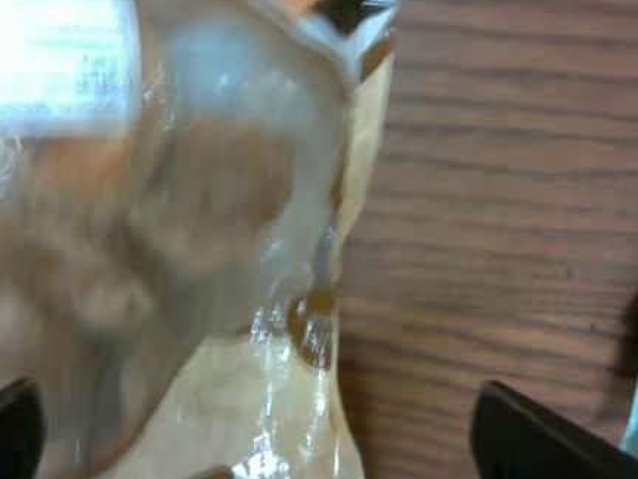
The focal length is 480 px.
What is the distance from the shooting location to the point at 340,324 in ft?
0.52

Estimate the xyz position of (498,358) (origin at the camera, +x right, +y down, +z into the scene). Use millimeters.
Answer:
(59, 40, 170)

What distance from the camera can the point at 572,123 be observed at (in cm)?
16.0

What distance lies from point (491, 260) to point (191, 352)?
101 millimetres

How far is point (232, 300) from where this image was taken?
0.492 ft

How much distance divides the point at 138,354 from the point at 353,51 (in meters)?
0.11

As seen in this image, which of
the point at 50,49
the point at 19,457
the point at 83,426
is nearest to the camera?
the point at 19,457

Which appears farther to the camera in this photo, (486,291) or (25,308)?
(486,291)

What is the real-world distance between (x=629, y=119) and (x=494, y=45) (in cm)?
5.1

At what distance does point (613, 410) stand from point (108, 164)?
18.8 centimetres

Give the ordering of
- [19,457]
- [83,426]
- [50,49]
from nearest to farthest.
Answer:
[19,457] < [50,49] < [83,426]

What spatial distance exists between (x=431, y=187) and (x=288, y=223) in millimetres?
47

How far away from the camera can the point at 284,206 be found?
0.15 meters

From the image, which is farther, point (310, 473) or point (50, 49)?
point (310, 473)

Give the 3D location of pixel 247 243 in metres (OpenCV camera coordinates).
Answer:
(-0.022, 0.001, 0.147)

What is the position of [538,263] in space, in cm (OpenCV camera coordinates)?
(7.1, 0.8, 16.6)

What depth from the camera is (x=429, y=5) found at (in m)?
0.15

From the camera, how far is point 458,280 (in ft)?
0.53

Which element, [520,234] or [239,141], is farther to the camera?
[520,234]

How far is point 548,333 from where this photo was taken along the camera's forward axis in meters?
0.17

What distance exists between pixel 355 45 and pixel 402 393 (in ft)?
0.37

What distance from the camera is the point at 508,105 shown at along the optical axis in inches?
6.12

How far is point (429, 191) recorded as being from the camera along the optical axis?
15.6 centimetres
